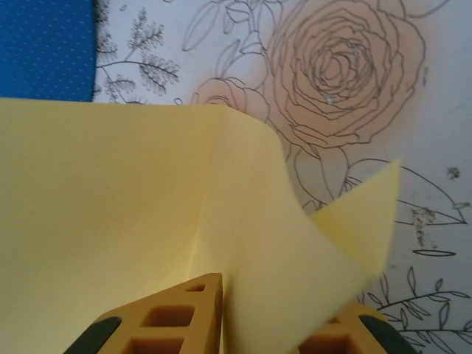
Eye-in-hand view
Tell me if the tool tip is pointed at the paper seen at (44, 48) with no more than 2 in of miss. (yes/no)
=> no
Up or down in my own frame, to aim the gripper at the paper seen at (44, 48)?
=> up
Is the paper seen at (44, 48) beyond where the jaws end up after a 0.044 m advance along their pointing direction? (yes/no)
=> yes
